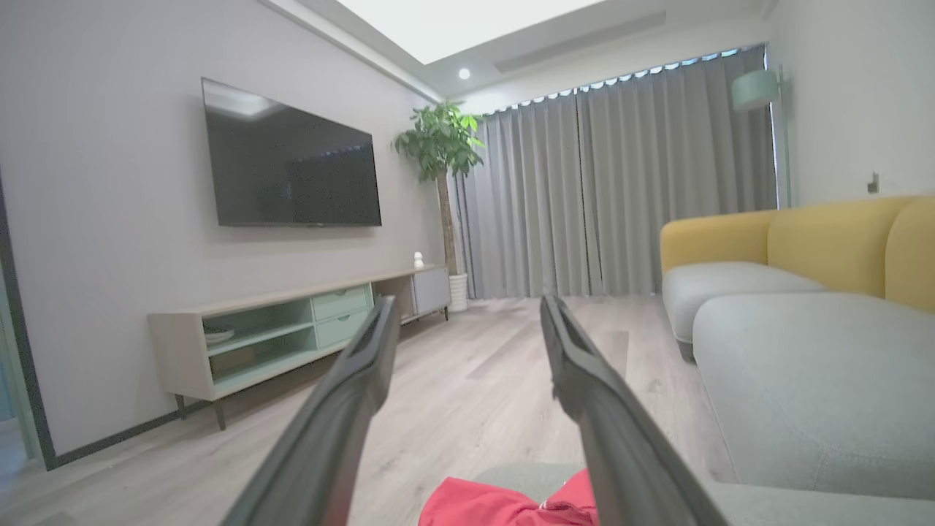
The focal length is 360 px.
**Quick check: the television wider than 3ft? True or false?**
false

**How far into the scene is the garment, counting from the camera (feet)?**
approximately 1.1ft

